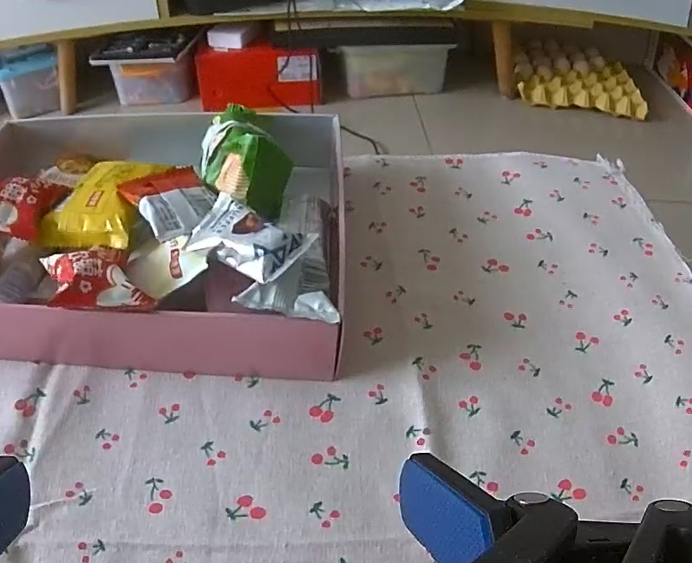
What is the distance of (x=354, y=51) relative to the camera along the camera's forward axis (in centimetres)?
115.1

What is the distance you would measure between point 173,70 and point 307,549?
1068 mm

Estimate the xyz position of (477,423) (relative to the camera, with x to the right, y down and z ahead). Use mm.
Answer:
(67, 69, 312)

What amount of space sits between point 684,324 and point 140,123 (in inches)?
15.18

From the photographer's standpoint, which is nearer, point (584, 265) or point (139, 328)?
point (139, 328)

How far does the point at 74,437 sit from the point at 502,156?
0.36 metres

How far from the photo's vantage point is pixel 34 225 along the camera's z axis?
342mm

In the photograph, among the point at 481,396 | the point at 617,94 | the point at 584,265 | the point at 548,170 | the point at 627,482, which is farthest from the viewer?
the point at 617,94

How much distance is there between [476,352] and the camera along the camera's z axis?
0.35 meters

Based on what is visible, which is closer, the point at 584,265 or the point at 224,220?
the point at 224,220

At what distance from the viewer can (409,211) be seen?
43.6cm

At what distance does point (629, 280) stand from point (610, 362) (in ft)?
0.22

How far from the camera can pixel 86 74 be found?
1199 millimetres

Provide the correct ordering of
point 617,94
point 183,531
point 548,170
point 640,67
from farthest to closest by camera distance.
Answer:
1. point 640,67
2. point 617,94
3. point 548,170
4. point 183,531

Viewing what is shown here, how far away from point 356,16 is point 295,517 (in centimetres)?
99.7

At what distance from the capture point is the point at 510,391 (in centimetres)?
32.8

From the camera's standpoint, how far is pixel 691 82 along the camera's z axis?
1248mm

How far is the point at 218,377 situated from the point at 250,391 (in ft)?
0.06

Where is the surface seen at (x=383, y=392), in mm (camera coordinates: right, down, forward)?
(20, 56, 325)

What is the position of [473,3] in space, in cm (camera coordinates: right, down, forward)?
(24.3, -48.8, 106.9)

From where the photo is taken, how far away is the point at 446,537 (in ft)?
0.36

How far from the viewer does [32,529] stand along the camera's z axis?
25.2 centimetres

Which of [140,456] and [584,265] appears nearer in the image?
[140,456]
